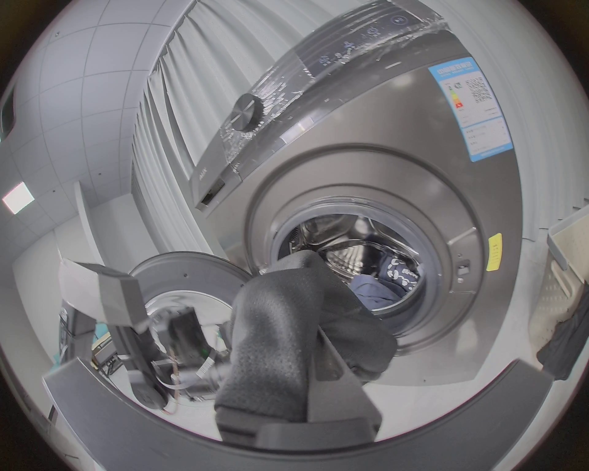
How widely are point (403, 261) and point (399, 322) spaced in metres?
0.273

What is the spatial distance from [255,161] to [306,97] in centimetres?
12.2

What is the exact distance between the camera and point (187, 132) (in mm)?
1007

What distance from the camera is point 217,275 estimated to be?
324mm

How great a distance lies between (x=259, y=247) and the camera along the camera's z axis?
1.144 feet

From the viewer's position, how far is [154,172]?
4.440ft

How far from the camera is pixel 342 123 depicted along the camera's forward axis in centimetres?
15.8

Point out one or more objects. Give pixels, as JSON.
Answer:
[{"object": "dark cloth", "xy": [567, 342]}, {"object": "garment", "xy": [275, 331]}]

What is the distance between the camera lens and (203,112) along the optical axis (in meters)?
0.869

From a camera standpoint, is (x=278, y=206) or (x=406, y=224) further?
(x=278, y=206)

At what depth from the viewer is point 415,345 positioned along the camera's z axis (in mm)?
239

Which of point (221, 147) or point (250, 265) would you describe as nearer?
point (221, 147)

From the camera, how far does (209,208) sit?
1.211ft

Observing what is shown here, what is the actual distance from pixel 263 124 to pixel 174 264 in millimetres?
321

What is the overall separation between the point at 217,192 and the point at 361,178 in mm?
295

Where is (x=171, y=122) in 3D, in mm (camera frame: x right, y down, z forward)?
(-1097, -995, 994)

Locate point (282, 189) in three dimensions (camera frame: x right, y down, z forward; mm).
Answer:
(-20, -73, 251)

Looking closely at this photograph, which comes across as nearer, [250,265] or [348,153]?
[348,153]
